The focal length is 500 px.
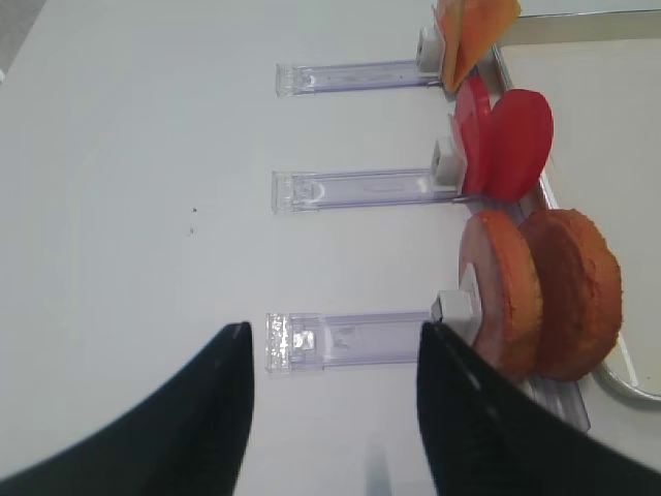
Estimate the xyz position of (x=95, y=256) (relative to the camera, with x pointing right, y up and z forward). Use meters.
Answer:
(-0.174, -0.024, 0.376)

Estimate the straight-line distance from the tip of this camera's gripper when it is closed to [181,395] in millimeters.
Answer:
46

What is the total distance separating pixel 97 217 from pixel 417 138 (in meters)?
0.267

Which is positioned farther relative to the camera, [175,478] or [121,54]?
[121,54]

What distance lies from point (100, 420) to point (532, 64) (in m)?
0.461

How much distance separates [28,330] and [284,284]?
0.571 feet

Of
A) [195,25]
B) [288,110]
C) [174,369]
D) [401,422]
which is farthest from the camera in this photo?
[195,25]

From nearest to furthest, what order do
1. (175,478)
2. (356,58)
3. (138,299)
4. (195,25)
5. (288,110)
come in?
(175,478), (138,299), (288,110), (356,58), (195,25)

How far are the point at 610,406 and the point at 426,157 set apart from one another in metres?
0.219

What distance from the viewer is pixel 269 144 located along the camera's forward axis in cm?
43.7

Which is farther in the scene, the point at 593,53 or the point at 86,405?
the point at 593,53

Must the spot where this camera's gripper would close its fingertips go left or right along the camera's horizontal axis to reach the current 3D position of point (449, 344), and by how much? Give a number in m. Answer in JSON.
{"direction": "right", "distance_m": 0.023}

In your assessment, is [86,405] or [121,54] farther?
[121,54]

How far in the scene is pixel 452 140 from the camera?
366mm

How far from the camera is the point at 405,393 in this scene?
1.011 feet

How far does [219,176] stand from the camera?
0.417 metres

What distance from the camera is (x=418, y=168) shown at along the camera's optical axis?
1.350 ft

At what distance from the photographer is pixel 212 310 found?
1.134 feet

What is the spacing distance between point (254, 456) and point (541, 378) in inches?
6.94

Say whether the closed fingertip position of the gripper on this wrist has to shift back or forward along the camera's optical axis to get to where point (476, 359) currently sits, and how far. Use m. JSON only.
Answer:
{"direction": "back", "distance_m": 0.023}

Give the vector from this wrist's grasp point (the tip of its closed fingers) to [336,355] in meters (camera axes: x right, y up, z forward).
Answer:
(0.002, -0.056, 0.202)

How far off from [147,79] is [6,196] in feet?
0.551

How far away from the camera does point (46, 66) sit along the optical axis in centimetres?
51.7

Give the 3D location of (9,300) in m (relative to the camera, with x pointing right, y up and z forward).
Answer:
(-0.226, -0.053, 0.358)

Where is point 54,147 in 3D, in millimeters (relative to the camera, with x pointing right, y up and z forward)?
(-243, 68, 447)

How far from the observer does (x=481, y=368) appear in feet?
0.308

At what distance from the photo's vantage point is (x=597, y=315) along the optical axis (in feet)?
0.778
